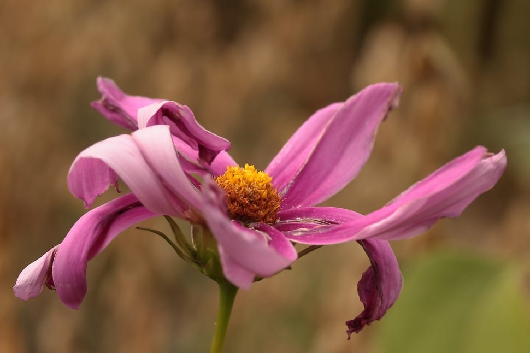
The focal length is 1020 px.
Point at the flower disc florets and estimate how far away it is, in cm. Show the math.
Location: (249, 194)
Opposite edges: (226, 170), (275, 221)
Size in pixels = sqrt((275 - 226)^2 + (221 - 170)^2) = 71 px
Physical size: about 1.4 cm
Distance = focal length * physical size / size in pixels = 1020 * 1.4 / 71 = 20.1 cm
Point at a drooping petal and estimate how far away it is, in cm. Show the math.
Location: (417, 202)
Opposite edges: (291, 240), (504, 164)
Size in pixels = sqrt((504 - 291)^2 + (240 - 164)^2) = 226 px
Physical size: about 3.6 cm
Distance = focal length * physical size / size in pixels = 1020 * 3.6 / 226 = 16.2 cm
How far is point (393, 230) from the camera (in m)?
0.161
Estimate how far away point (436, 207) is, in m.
0.161
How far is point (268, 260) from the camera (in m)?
0.148
